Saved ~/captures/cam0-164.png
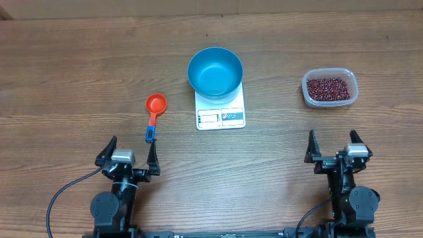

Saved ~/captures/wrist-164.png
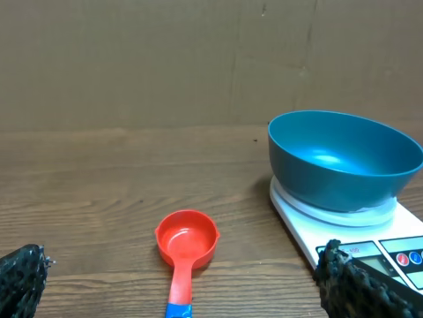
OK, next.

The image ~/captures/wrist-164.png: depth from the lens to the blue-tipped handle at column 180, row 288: 25.1 centimeters
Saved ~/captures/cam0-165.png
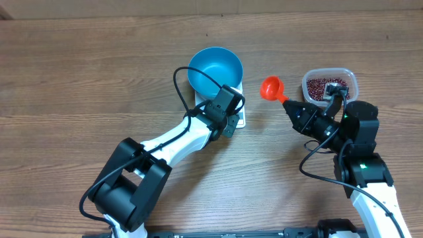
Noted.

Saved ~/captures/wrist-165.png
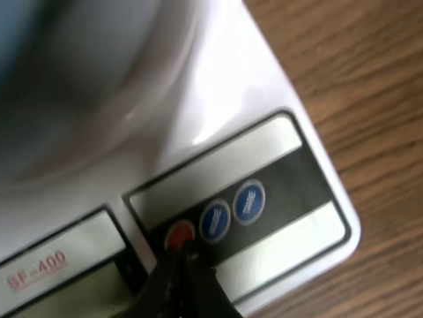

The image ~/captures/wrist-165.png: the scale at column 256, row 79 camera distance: 10.5 centimeters
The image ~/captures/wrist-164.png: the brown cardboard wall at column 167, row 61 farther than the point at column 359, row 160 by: 13.7 centimeters
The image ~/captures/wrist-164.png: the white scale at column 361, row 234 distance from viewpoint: 32.5 centimeters
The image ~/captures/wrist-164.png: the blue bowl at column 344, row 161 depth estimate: 41.8 centimeters
